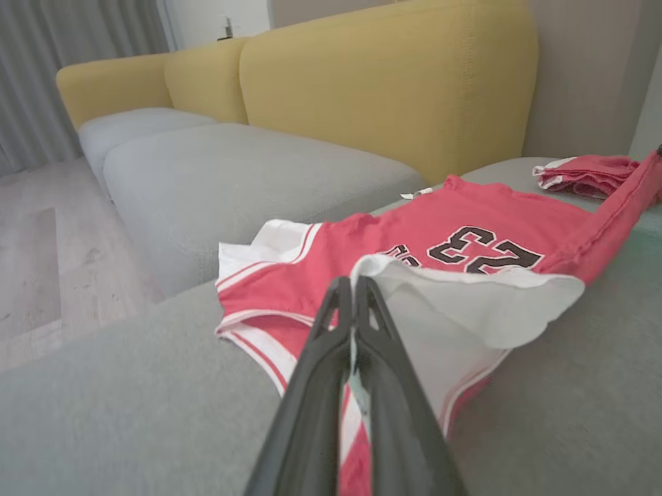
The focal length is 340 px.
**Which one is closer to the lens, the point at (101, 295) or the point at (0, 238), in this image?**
The nearer one is the point at (101, 295).

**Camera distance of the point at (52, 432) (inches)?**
Roughly 9.0 in.

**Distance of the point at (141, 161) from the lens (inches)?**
39.4 in from the camera.

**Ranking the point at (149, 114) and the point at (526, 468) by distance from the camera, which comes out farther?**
The point at (149, 114), it's more distant.

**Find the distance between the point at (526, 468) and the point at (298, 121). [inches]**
Approximately 47.1 in.

